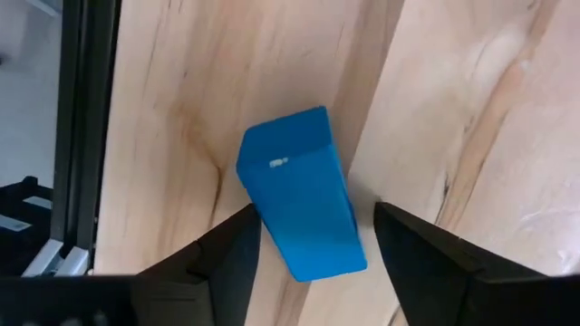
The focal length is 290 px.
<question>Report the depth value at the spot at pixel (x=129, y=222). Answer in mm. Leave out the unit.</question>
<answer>111</answer>
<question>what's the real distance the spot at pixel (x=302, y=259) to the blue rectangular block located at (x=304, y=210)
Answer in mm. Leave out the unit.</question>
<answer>21</answer>
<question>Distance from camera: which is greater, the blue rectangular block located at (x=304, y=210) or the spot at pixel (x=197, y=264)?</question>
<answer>blue rectangular block located at (x=304, y=210)</answer>
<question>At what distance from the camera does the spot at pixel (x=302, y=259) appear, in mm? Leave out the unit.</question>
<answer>96</answer>
